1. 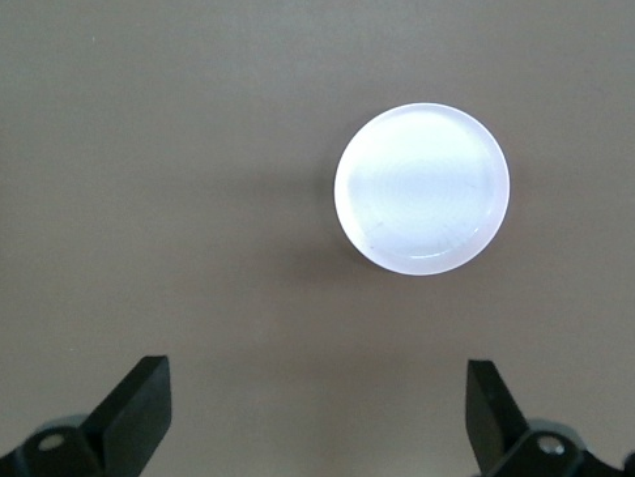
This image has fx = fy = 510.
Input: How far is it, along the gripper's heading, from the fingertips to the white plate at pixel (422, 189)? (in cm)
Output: approx. 38.8 cm
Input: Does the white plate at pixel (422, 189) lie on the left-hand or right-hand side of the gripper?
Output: right
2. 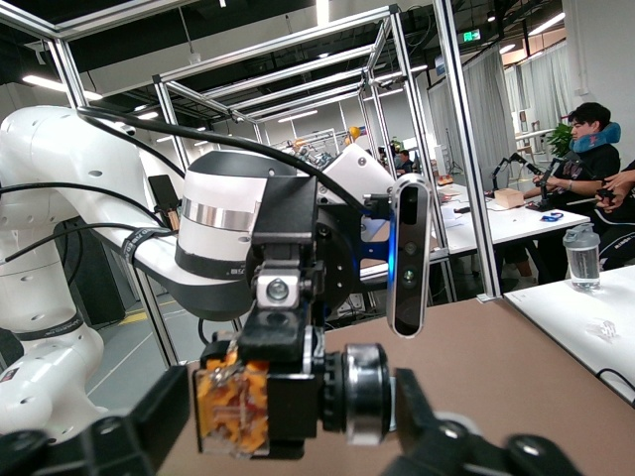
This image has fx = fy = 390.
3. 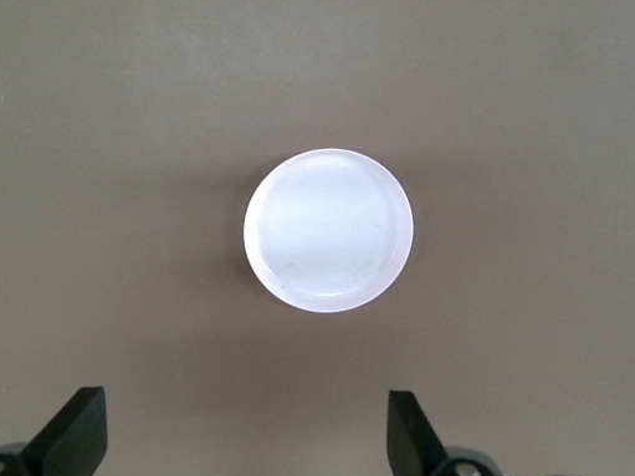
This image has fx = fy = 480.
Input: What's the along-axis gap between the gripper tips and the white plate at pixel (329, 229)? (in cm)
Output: approx. 37.9 cm
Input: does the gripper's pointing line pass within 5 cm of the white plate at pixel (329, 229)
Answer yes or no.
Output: no
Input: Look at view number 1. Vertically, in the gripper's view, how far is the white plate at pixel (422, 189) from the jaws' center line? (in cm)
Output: 1.4 cm up
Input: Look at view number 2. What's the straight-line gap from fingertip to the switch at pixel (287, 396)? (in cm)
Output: approx. 2.6 cm
